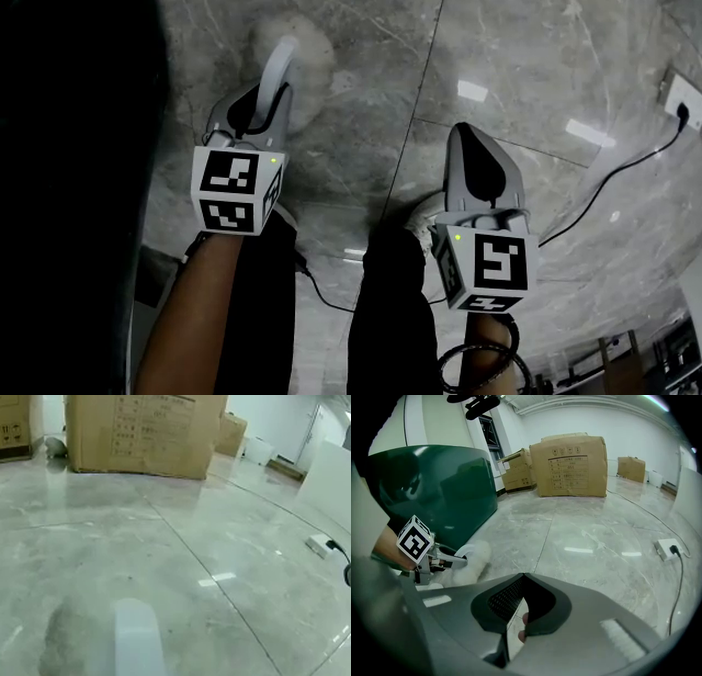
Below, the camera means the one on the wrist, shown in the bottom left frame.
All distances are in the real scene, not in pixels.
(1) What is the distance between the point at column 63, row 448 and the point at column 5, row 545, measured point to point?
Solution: 78.8 cm
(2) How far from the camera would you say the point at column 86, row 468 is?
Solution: 63.6 cm
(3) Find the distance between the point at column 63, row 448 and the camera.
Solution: 84.1 cm
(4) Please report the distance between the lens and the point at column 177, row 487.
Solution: 69.3 cm
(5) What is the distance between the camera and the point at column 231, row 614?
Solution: 25.0 cm
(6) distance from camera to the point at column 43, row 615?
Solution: 16.2 cm
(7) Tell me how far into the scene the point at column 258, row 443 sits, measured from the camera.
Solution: 387.9 cm
